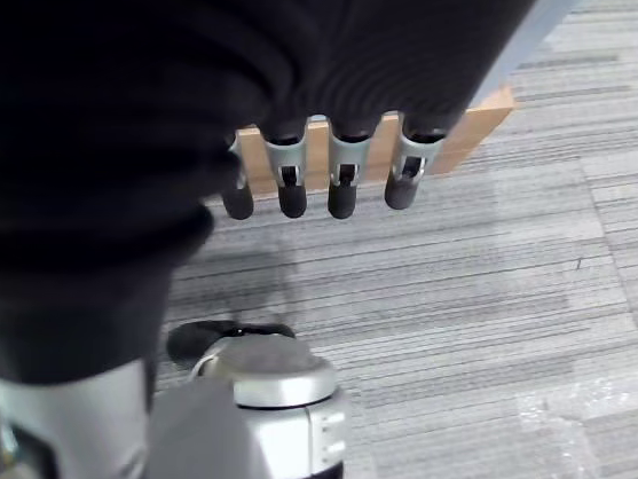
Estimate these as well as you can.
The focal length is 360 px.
Q: Point 76,391 — depth?
A: 6.0 centimeters.
Q: Tell which is farther away: point 593,70 or point 575,387.
A: Point 593,70.
Q: What depth does the camera see point 220,431 at?
A: 17.2 centimeters.
Q: Which is farther from the spot the photo was taken from, point 322,32 or point 329,418?
A: Point 329,418.
